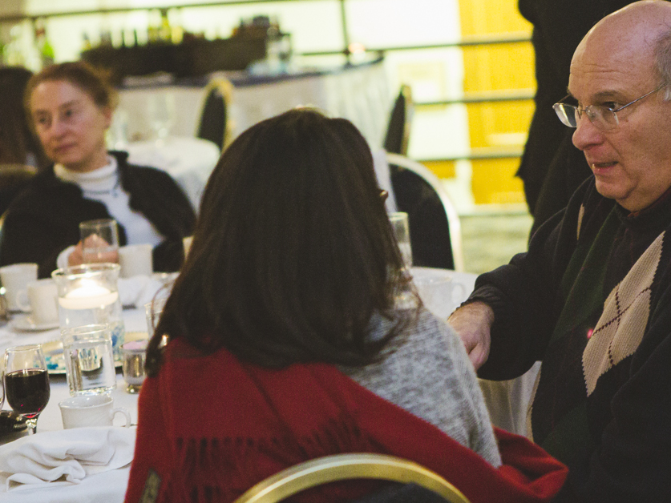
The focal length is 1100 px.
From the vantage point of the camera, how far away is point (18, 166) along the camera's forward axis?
338cm

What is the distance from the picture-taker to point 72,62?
3275 mm

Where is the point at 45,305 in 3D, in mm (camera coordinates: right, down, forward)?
(-592, 111, 2246)

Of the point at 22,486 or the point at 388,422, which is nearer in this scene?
the point at 388,422

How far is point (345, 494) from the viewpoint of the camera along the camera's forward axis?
1.06 metres

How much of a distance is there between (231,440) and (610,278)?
2.77 feet

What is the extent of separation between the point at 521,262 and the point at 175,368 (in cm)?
102

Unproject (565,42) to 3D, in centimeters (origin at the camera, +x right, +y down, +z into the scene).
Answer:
(58, -52, 277)

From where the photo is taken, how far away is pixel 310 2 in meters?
9.28

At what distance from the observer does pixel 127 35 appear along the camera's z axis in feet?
25.2

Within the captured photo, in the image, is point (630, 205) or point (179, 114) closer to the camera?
point (630, 205)

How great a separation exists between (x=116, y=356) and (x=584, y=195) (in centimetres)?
88

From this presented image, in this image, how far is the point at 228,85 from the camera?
212 inches

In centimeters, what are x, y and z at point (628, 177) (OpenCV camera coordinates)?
(45, -11, 169)

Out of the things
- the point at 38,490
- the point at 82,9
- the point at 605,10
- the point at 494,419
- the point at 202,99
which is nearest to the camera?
the point at 38,490

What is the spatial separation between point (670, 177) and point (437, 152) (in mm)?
7454

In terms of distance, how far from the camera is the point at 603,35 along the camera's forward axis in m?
1.71

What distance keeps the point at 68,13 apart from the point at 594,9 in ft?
15.4

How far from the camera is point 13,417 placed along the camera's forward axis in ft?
5.60

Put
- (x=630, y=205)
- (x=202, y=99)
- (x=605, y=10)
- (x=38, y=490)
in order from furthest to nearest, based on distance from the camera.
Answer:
1. (x=202, y=99)
2. (x=605, y=10)
3. (x=630, y=205)
4. (x=38, y=490)

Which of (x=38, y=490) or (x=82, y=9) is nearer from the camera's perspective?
(x=38, y=490)

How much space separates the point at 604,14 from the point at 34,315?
5.09ft

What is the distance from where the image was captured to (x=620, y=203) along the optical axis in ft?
5.78
